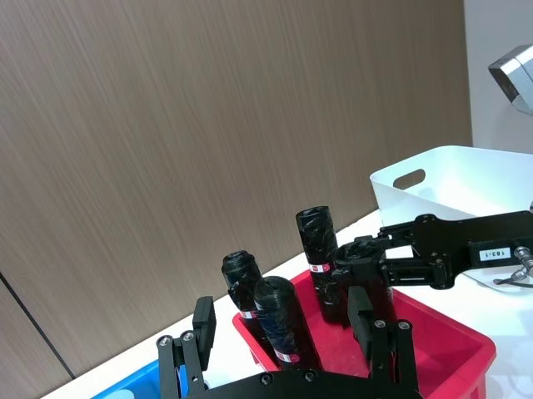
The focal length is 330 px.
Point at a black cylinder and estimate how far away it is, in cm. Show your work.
Location: (280, 313)
Opposite edges: (266, 332), (305, 318)
Span in the image = sqrt((305 - 266)^2 + (332 - 318)^2) = 41 px
Actual span ≈ 4.0 cm
Depth = focal length * actual span / span in the image = 330 * 4.0 / 41 = 32.2 cm
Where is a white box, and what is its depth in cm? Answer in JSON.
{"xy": [469, 182], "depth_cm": 61.4}
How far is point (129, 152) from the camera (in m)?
0.496
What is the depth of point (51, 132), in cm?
44.7
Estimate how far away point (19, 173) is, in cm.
43.9
